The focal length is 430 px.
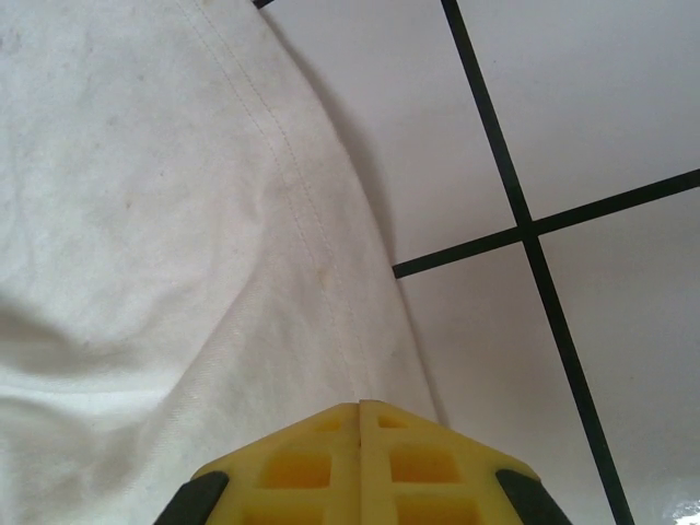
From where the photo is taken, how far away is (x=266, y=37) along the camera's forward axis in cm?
14.5

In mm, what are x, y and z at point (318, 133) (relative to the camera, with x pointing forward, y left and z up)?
(136, 10, 42)

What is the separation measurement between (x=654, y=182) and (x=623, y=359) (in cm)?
4.4

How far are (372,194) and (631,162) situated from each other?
0.067 metres

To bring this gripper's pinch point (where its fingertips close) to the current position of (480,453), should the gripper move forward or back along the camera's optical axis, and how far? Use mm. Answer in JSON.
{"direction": "back", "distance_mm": 26}

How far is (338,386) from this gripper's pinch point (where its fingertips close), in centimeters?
3.7

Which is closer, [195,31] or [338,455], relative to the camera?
[338,455]

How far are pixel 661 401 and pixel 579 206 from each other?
50 mm

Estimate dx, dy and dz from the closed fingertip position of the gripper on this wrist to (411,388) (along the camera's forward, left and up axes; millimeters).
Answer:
(29, -15, 0)

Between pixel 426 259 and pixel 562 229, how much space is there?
0.118 ft

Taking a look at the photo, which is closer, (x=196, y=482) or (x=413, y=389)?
(x=196, y=482)

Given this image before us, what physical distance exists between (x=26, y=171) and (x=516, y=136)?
197 mm

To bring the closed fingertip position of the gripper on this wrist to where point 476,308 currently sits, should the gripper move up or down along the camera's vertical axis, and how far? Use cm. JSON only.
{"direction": "up", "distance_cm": 2.3}

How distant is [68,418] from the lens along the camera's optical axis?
16.9 cm

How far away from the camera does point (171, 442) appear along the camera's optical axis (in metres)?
0.140

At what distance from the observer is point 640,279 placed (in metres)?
0.103

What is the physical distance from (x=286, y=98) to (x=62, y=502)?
0.168 metres

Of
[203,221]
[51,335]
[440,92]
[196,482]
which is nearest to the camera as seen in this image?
[196,482]

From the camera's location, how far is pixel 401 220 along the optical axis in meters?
0.125

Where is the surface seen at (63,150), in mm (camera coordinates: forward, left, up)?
(177, 118, 48)

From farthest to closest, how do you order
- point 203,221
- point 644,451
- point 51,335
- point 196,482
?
point 51,335 → point 203,221 → point 644,451 → point 196,482

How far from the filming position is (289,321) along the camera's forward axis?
0.136 m

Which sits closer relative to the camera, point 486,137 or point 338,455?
point 338,455

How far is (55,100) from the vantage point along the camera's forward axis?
0.591 feet

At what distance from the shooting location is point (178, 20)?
6.24 inches

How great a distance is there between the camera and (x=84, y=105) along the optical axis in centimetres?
17.4

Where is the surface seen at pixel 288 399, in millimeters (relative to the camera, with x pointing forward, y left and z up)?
(135, 19, -41)
